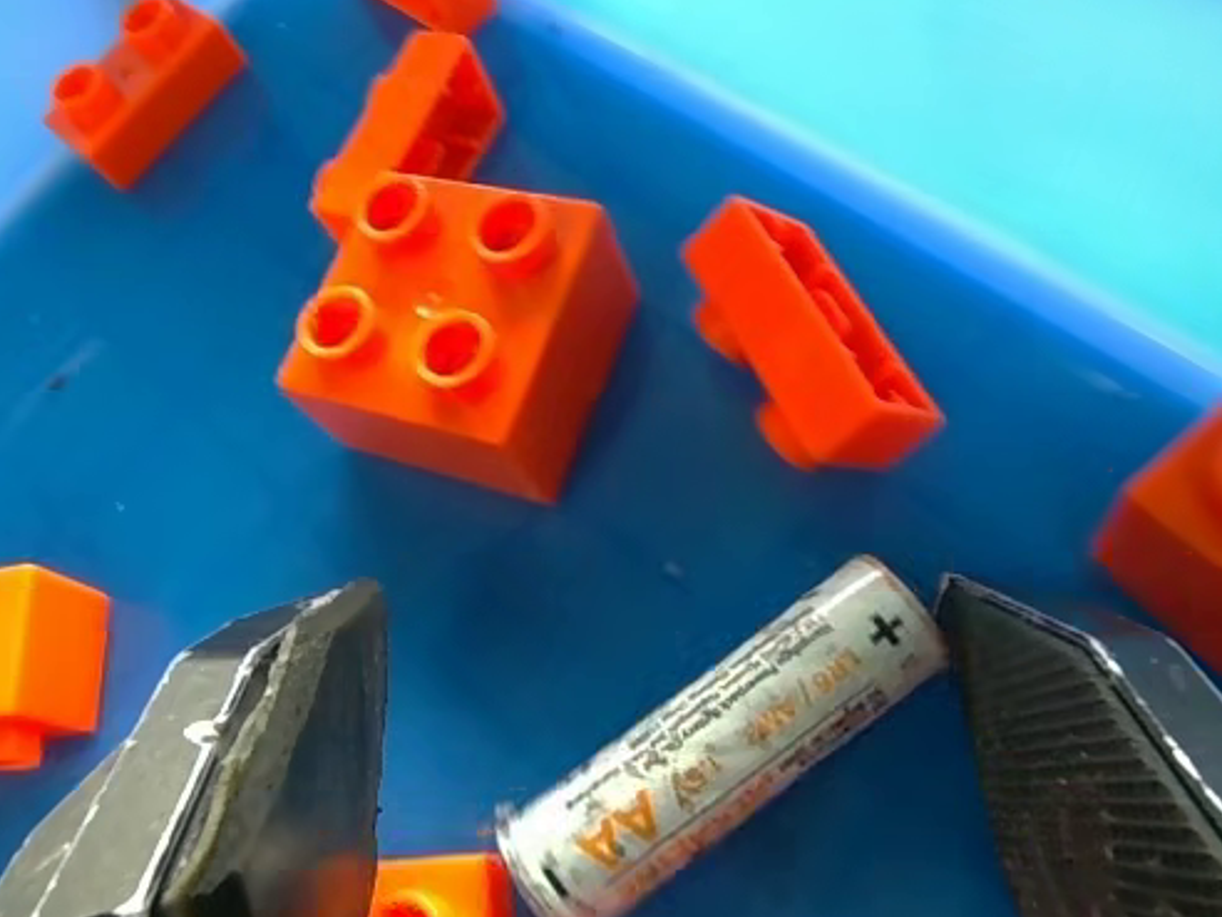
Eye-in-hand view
[request] What gripper opening do I need for the white battery?
[reply] 14 mm
[request] In the real world, how long is the white battery?
[reply] 50 mm
[request] What's the as-the-crow-flies distance from the blue bin seen at 73,411 to the white battery seen at 818,674?
[reply] 120 mm
